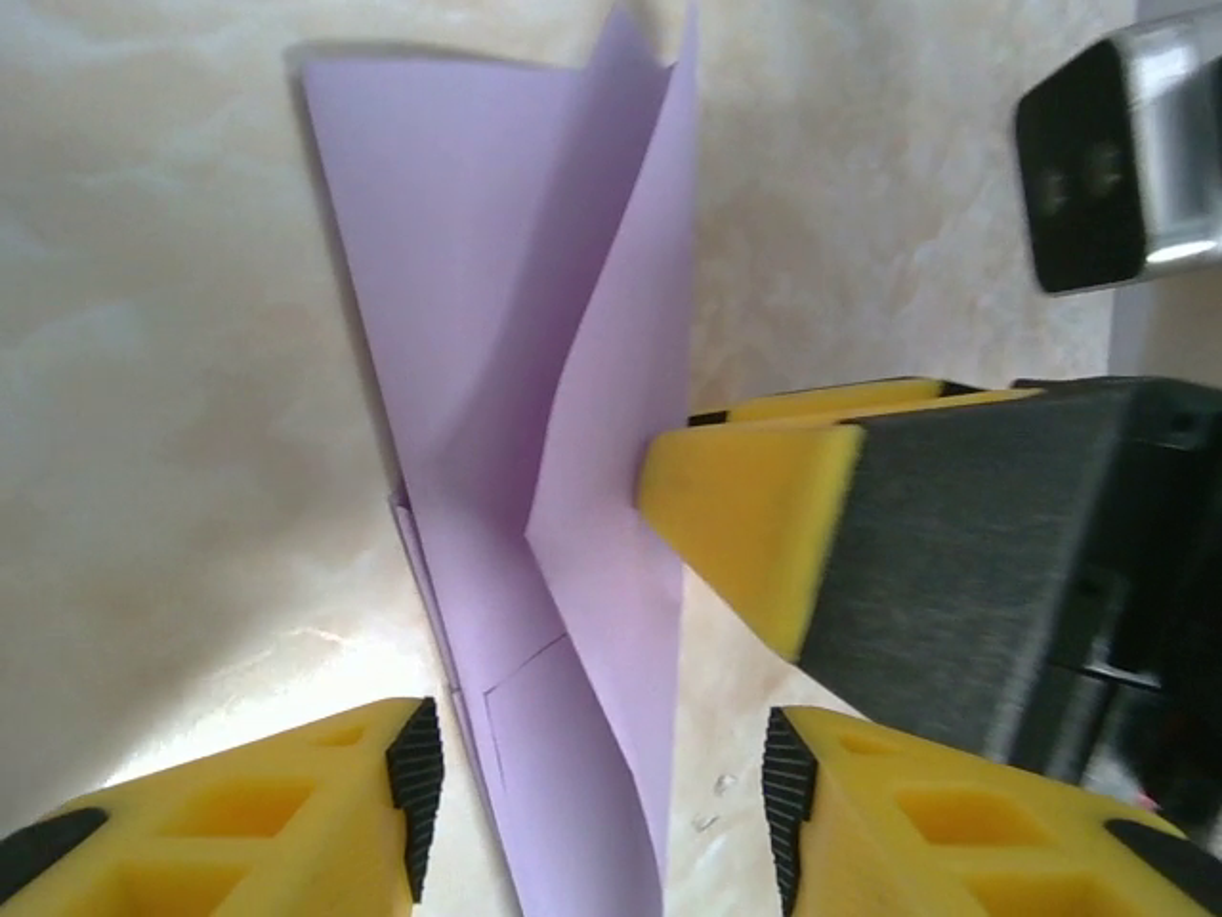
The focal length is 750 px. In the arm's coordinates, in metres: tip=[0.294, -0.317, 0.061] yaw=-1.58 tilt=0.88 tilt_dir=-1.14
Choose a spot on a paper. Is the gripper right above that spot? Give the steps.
Paper: pixel (516, 201)
Where the gripper would land: (402, 650)
Gap right in the image: about 0.023 m
Gap up in the image: about 0.075 m
Image right, in the arm's axes = (cos(yaw), sin(yaw)) = (cos(-1.58), sin(-1.58)) = (-0.009, -1.000)
Image up, in the arm's axes = (-sin(yaw), cos(yaw)) = (1.000, -0.009)
Move = gap right * image right + gap up * image up = 0.023 * (-0.009, -1.000) + 0.075 * (1.000, -0.009) = (0.075, -0.024) m
Goal = tip + move = (0.294, -0.317) + (0.075, -0.024) = (0.369, -0.341) m
Distance to move = sqrt(0.075^2 + (-0.024)^2) = 0.079 m
Lined up (within 0.02 m)? 0.079 >= 0.02, so no
